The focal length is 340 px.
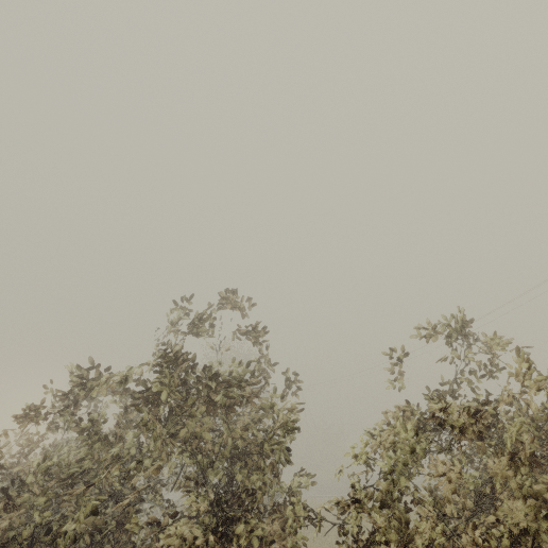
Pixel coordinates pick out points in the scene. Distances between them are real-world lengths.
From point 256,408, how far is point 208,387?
110 cm

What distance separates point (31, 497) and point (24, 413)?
130 cm

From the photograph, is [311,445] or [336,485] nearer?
[336,485]

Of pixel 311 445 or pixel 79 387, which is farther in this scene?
pixel 311 445

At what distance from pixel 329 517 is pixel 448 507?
2159 centimetres

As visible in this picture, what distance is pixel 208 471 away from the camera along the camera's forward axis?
504 centimetres

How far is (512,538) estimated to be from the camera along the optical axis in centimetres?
276

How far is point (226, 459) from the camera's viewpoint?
5694 mm

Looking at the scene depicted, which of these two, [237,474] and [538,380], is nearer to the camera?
[538,380]

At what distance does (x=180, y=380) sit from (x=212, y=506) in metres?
1.85

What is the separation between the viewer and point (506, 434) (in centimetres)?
391

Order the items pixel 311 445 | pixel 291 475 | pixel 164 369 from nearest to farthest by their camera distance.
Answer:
1. pixel 164 369
2. pixel 291 475
3. pixel 311 445

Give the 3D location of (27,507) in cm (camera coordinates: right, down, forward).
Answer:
(-360, 348, 530)

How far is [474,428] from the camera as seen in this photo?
3.04 metres

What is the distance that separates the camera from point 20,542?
4.93 m

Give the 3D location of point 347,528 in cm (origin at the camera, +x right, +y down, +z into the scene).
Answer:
(94, 323, 419)

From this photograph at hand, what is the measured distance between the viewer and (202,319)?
6.66m

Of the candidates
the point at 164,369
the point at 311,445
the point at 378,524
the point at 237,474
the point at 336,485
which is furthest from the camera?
the point at 311,445

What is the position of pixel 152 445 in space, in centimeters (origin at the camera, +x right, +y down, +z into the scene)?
(-173, 252, 506)

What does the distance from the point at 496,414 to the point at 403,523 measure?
1.70 m

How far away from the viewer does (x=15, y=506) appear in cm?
478
